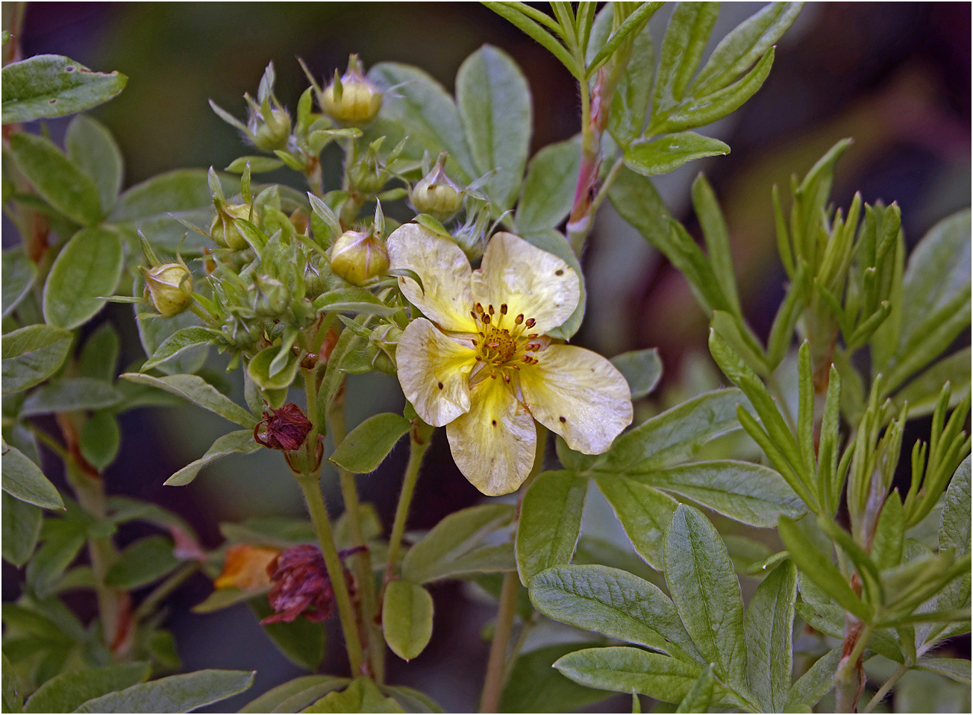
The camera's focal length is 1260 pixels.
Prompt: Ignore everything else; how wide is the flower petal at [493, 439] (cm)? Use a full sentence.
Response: The width across the flower petal at [493, 439] works out to 1.0 cm.

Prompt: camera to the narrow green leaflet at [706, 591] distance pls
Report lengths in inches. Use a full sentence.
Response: The distance from the camera to the narrow green leaflet at [706, 591] is 5.3 in.

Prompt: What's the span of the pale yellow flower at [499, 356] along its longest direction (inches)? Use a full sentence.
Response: Taking its longest dimension, the pale yellow flower at [499, 356] measures about 1.3 in.

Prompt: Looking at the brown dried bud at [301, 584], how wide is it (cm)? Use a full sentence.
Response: The width of the brown dried bud at [301, 584] is 1.0 cm.

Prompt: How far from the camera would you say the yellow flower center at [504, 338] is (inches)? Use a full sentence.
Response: The z-distance from the camera to the yellow flower center at [504, 338] is 5.7 in.

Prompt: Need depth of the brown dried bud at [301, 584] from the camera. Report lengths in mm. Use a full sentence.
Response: In camera coordinates, the brown dried bud at [301, 584] has a depth of 151 mm.

